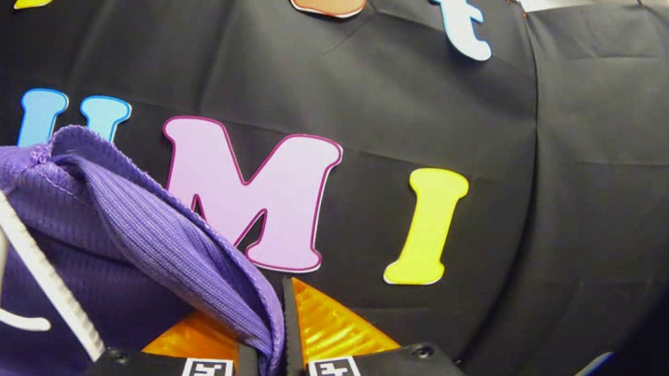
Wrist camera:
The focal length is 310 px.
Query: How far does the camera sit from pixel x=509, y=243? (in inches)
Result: 26.1 in, roughly.
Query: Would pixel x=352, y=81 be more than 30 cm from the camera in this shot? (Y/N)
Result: Y
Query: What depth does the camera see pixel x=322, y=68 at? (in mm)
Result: Somewhere near 548 mm.
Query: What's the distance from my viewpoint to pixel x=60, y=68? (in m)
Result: About 0.397 m from the camera.
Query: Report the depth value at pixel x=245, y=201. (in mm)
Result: Somewhere near 513 mm.
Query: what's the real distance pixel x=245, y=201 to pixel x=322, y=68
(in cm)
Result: I'd say 33.1 cm.
